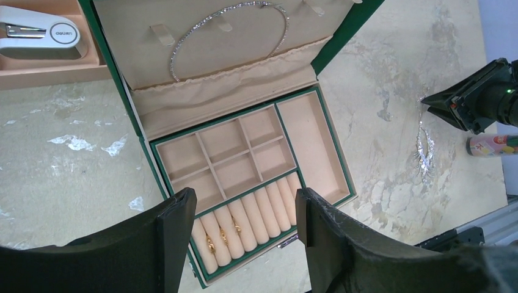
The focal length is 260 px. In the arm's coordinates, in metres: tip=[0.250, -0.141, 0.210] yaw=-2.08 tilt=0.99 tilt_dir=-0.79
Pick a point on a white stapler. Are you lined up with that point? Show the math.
White stapler: at (36, 33)
Going straight down, the gripper lands at: (194, 184)
Error right in the picture ≈ -0.152 m
Error up in the picture ≈ 0.136 m
Picture right, in the arm's axes = (cos(yaw), sin(yaw)) = (cos(-2.08), sin(-2.08)) = (-0.487, -0.873)
Picture up, in the arm's axes = (-sin(yaw), cos(yaw)) = (0.873, -0.487)
Move = error right · picture right + error up · picture up = -0.152 · (-0.487, -0.873) + 0.136 · (0.873, -0.487) = (0.193, 0.066) m
Target = tip + move = (0.250, -0.141) + (0.193, 0.066) = (0.443, -0.075) m
Length of the move = √(0.193² + 0.066²) = 0.204 m
Lined up (within 0.02 m)? 0.204 ≥ 0.02, so no
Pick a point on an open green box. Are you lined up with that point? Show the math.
Open green box: at (348, 24)
Going straight down, the gripper lands at: (194, 184)
Error right in the picture ≈ 0.127 m
Error up in the picture ≈ 0.164 m
Picture right, in the arm's axes = (cos(yaw), sin(yaw)) = (cos(-2.08), sin(-2.08)) = (-0.487, -0.873)
Picture up, in the arm's axes = (-sin(yaw), cos(yaw)) = (0.873, -0.487)
Move = error right · picture right + error up · picture up = 0.127 · (-0.487, -0.873) + 0.164 · (0.873, -0.487) = (0.081, -0.191) m
Target = tip + move = (0.250, -0.141) + (0.081, -0.191) = (0.331, -0.332) m
Length of the move = √(0.081² + (-0.191)²) = 0.207 m
Lined up (within 0.02 m)? 0.207 ≥ 0.02, so no
